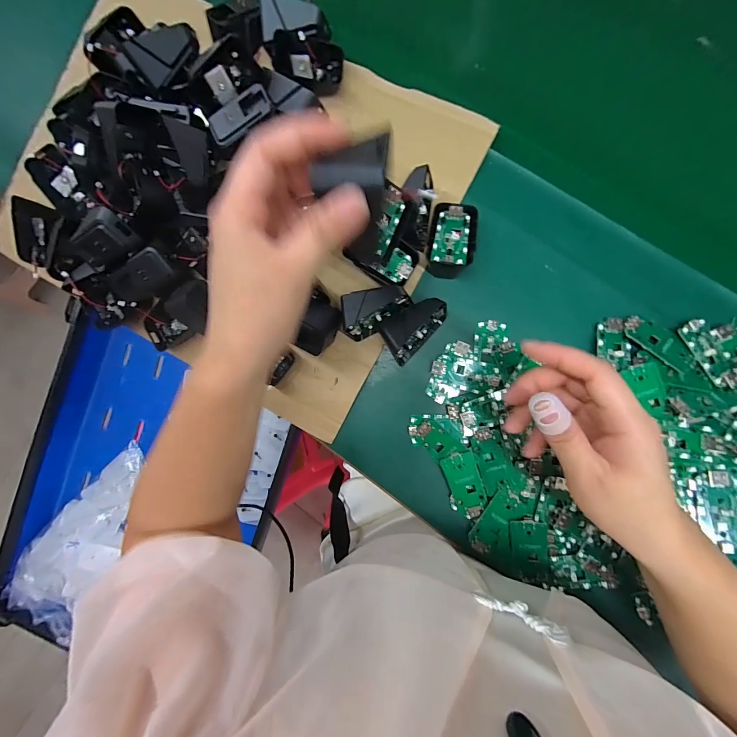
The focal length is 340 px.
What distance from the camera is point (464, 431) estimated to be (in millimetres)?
329

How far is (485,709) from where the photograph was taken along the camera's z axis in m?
0.17

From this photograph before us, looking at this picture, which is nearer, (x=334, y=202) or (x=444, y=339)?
(x=334, y=202)

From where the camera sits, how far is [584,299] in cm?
32.9

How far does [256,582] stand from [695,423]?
1.225 feet

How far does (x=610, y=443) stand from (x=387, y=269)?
9.02 inches

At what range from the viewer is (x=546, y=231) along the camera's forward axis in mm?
329

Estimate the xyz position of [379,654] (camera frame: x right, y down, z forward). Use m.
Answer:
(0.006, 0.159, 0.187)

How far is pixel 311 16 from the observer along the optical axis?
33.0 centimetres

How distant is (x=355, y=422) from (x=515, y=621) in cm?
20.2

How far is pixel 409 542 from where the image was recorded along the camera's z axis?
0.32 m

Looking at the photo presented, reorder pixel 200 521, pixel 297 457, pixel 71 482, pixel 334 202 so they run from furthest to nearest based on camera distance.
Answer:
pixel 297 457
pixel 71 482
pixel 200 521
pixel 334 202

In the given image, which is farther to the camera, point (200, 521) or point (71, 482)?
point (71, 482)

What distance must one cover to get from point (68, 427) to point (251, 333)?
73.4 centimetres

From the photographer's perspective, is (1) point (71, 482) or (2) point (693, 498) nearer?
(2) point (693, 498)

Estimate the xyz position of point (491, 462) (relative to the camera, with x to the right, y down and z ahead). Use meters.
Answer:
(0.119, 0.090, 0.325)

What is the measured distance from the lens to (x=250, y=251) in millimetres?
169

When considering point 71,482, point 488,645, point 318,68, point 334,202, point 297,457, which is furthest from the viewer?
point 297,457

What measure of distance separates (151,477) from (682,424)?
1.409ft

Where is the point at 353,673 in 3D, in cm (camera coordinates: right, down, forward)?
(-0.8, 16.3, 17.9)

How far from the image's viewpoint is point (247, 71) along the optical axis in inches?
13.05

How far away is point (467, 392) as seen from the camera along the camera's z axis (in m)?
0.33

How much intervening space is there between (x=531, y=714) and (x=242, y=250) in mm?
279
